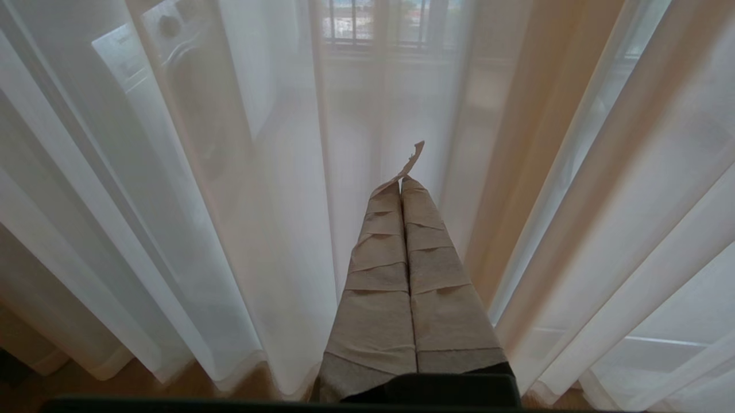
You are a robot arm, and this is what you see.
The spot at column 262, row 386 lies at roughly 104.6 cm from the camera.
